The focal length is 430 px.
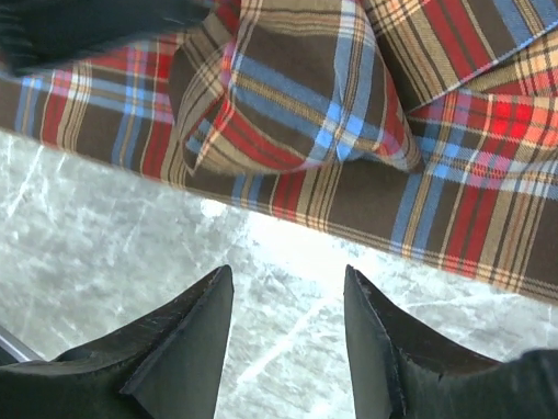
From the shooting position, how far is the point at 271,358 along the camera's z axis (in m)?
0.31

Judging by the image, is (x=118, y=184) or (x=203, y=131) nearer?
(x=203, y=131)

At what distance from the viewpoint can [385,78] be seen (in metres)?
0.21

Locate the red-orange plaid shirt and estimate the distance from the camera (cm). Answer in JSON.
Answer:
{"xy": [468, 183], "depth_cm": 23.1}

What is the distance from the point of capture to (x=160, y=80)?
1.061ft

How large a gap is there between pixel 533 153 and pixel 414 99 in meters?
0.07

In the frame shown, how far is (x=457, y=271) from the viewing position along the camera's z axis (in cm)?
23.5

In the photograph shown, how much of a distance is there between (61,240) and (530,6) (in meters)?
0.40

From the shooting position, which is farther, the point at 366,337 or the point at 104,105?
the point at 104,105

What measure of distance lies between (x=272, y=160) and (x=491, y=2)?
12.8cm

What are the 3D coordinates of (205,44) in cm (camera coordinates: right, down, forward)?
(-4.0, -9.1, 24.3)

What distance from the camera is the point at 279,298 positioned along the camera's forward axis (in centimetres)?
30.7

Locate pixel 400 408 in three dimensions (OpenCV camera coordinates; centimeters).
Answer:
(1.8, 3.0, 6.3)

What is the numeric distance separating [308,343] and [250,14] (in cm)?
21.0

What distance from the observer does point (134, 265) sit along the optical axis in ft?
1.21

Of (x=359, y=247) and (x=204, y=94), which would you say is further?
(x=359, y=247)

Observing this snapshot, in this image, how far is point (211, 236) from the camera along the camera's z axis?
33.1 cm

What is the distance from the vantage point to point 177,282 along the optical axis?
1.142ft
